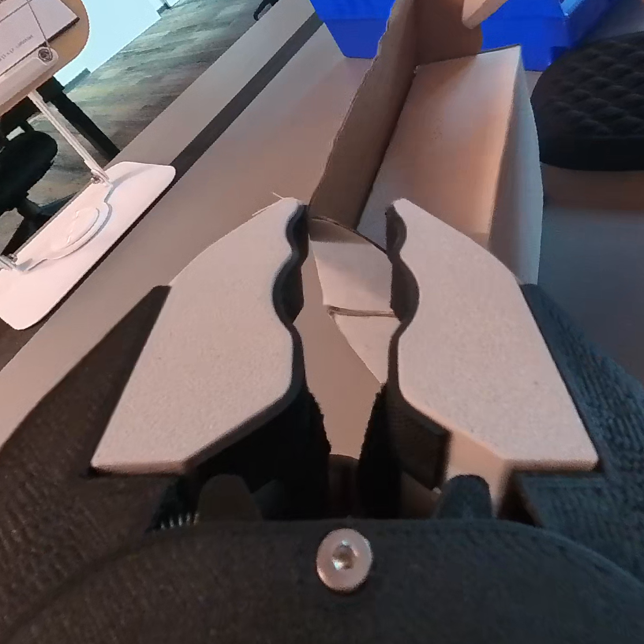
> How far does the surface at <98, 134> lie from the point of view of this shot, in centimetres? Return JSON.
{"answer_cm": 189.3}
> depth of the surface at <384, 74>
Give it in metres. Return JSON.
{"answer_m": 0.174}
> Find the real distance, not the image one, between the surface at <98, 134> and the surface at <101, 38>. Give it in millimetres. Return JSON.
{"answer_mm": 3098}
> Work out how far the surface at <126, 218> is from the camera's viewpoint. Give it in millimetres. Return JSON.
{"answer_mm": 500}
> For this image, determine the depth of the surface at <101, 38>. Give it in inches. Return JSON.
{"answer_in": 160.7}
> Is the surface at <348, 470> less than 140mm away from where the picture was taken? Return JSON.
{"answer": false}
